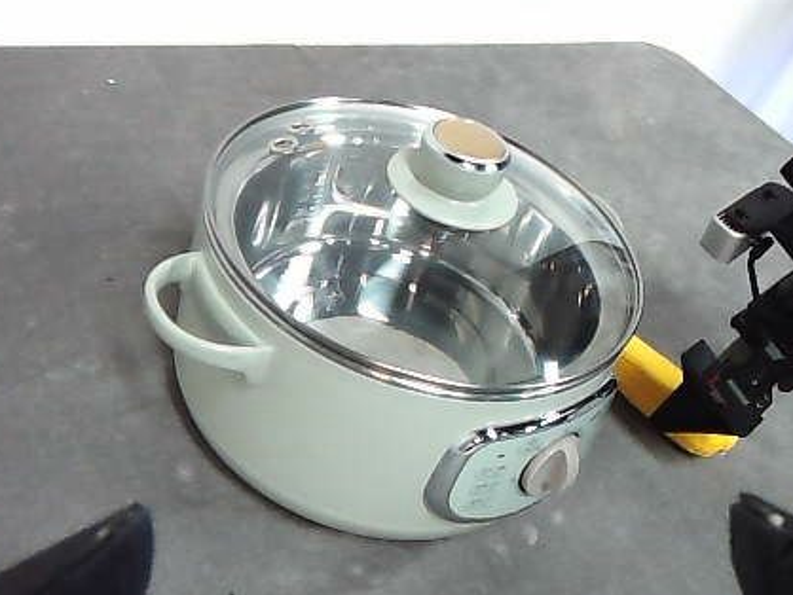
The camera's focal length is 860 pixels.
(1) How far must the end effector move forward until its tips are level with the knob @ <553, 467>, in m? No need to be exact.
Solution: 0.27
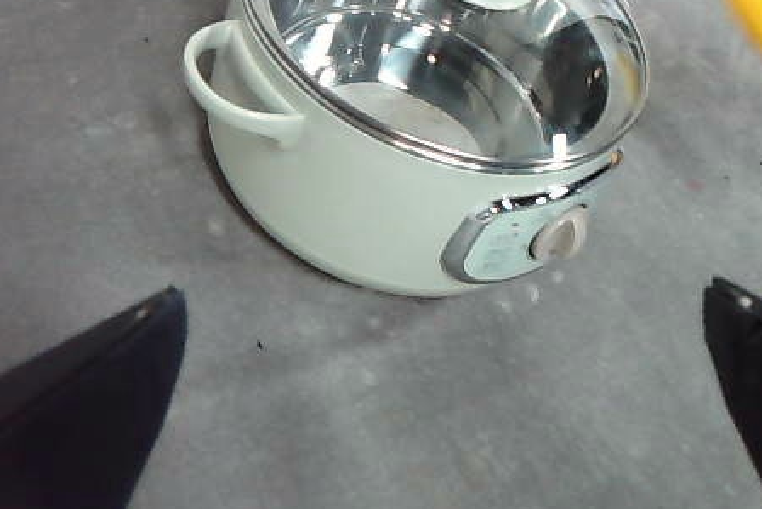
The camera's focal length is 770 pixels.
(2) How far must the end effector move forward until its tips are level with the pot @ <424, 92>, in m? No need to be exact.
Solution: 0.42
